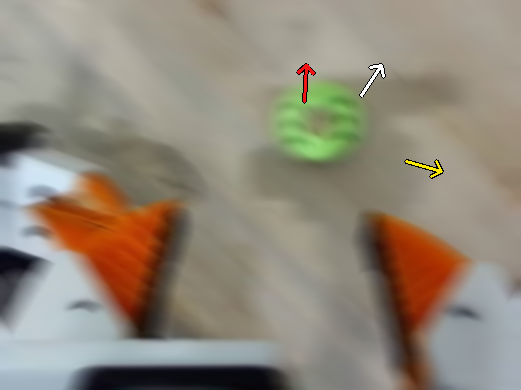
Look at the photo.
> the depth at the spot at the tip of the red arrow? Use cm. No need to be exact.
About 44 cm
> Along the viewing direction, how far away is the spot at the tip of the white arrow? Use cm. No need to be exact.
About 43 cm
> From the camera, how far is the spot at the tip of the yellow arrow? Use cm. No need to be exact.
About 45 cm
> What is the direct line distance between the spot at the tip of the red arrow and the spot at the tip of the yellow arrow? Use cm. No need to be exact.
About 20 cm
